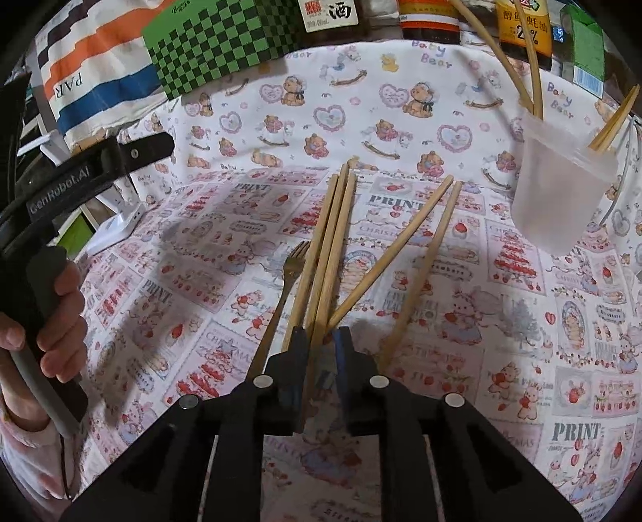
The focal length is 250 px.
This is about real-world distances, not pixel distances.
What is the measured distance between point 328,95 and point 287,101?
0.05 metres

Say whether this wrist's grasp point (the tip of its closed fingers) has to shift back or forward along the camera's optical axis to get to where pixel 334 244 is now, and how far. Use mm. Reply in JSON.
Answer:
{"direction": "forward", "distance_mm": 57}

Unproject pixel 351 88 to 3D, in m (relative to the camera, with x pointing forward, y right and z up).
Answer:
(0.191, 0.029, 0.177)

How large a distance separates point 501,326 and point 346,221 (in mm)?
146

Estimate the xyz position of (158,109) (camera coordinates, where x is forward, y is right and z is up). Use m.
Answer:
(0.265, -0.260, 0.256)

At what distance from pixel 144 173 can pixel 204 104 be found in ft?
0.88

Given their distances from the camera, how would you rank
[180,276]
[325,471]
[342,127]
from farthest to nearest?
[342,127] > [180,276] > [325,471]

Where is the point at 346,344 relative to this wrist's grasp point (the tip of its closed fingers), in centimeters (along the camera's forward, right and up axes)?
(-2.7, 0.9, 0.5)

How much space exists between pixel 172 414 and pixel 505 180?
1.025ft

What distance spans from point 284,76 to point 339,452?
311 mm

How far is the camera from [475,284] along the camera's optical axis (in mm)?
144

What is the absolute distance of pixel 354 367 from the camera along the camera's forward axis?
3.43 inches

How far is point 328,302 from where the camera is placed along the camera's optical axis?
0.502ft

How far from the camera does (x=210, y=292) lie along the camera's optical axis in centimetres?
18.0

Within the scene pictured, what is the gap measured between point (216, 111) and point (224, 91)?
0.03 meters

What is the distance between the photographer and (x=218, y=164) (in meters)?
0.33

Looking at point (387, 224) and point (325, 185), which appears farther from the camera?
point (325, 185)

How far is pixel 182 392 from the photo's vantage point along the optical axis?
12.8 centimetres

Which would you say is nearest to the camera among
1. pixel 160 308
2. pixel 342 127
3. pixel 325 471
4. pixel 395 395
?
pixel 395 395

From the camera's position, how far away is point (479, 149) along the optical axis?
187 millimetres

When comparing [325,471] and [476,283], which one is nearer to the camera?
[325,471]

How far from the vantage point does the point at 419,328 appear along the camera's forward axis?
133 mm

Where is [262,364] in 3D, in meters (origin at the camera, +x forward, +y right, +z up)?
(0.135, -0.035, -0.056)

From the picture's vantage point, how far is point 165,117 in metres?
0.27

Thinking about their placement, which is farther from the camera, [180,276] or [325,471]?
[180,276]

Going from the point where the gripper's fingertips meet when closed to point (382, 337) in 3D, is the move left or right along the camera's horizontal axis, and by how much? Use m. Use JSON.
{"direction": "right", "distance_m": 0.034}

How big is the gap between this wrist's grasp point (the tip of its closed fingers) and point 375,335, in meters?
0.03
